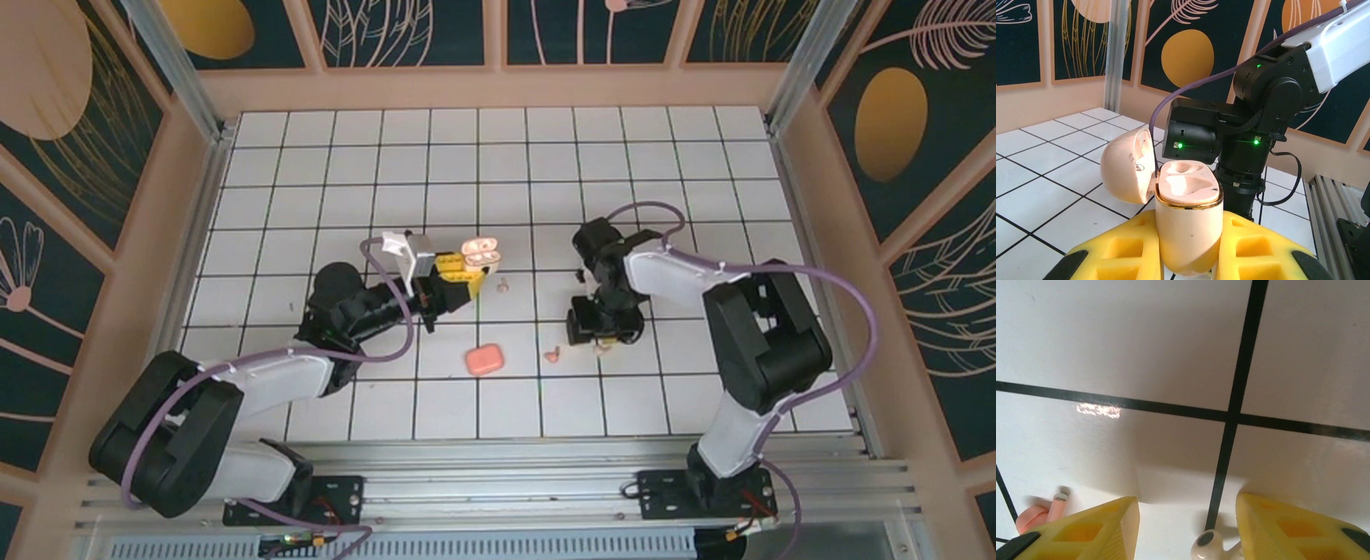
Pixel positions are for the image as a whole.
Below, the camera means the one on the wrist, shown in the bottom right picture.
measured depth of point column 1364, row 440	71 mm
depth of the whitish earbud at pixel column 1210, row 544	88 mm
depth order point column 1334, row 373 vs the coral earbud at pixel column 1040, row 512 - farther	the coral earbud at pixel column 1040, row 512
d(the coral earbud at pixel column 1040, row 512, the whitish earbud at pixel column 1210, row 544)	81 mm
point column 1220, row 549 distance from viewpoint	89 mm
